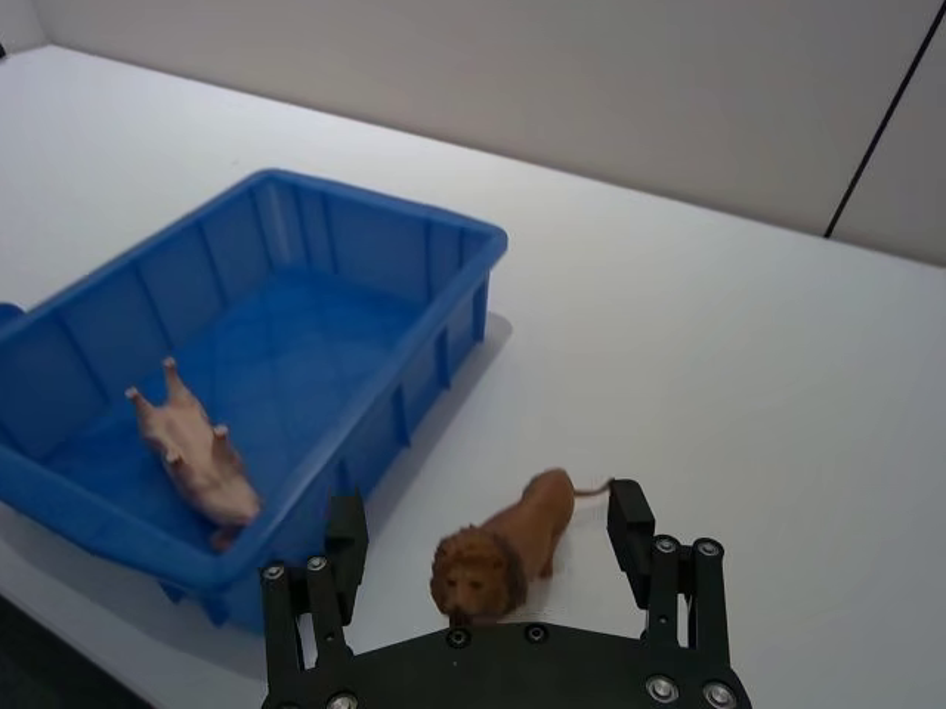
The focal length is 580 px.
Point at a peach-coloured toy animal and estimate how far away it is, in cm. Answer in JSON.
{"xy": [201, 461], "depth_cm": 25.7}
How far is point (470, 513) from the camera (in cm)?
28.3
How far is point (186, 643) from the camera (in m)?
0.24
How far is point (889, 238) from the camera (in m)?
0.47
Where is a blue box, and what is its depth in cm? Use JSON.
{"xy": [317, 306], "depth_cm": 39.1}
